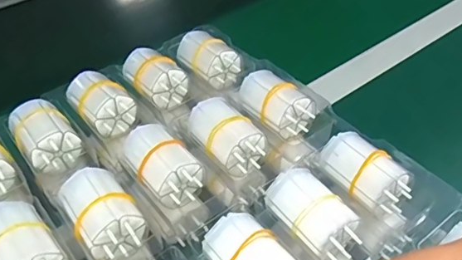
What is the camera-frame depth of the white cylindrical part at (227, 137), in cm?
35.0
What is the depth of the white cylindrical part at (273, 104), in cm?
37.3
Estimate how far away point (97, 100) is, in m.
0.374
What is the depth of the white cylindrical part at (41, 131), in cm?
36.2
